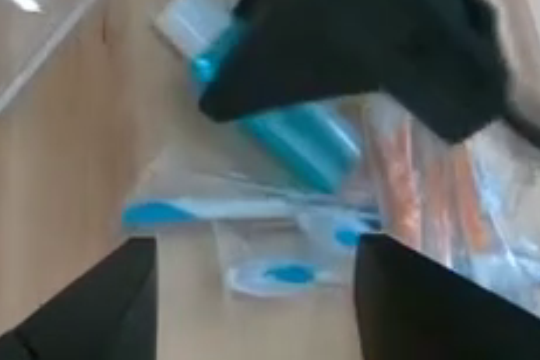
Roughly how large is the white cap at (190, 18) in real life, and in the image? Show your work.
Actual size ≈ 2.2 cm
Edge pixels: (174, 2), (213, 41)
Size in pixels = √((213 - 174)² + (41 - 2)²) = 55 px
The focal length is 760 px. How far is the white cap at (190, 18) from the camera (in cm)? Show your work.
Depth = focal length · actual size / size in pixels = 760 · 2.2 / 55 = 30.4 cm
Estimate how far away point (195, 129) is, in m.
0.275
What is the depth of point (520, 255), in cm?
34.0
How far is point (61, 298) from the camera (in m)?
0.082
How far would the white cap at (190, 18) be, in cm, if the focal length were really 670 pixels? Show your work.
Depth = focal length · actual size / size in pixels = 670 · 2.2 / 55 = 26.8 cm
